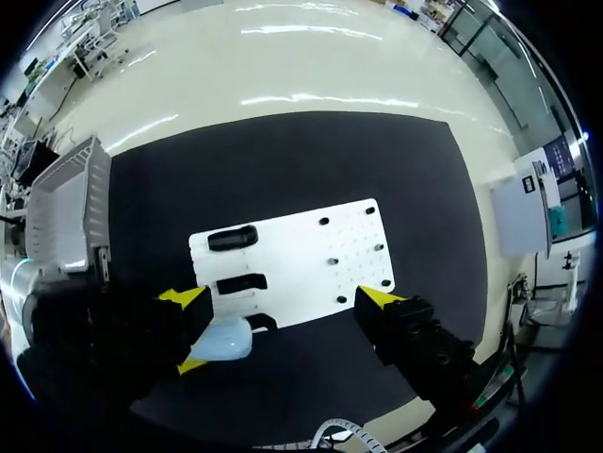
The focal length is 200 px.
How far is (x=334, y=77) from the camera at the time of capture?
14.09 inches

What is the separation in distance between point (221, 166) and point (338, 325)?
301mm

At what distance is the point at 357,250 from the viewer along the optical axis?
0.286m

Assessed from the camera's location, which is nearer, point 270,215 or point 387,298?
point 387,298

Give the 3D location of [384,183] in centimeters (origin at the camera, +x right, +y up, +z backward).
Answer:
(16.6, 6.4, -31.8)

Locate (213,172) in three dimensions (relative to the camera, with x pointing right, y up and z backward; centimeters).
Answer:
(-11.8, 7.4, -28.5)

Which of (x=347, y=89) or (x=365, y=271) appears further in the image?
(x=347, y=89)

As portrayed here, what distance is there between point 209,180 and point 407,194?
1.118 feet

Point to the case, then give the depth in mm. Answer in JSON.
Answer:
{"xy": [227, 338], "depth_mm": 95}

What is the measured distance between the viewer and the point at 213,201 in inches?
10.90

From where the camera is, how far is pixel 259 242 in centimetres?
27.1

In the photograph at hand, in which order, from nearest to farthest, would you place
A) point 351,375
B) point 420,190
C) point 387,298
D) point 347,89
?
point 387,298 → point 351,375 → point 420,190 → point 347,89

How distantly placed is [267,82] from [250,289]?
38.0 cm

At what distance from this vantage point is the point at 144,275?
24.2 centimetres

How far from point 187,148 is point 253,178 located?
0.433 feet

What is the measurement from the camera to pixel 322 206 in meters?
0.295

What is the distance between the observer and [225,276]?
10.12 inches

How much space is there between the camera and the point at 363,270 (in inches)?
11.13
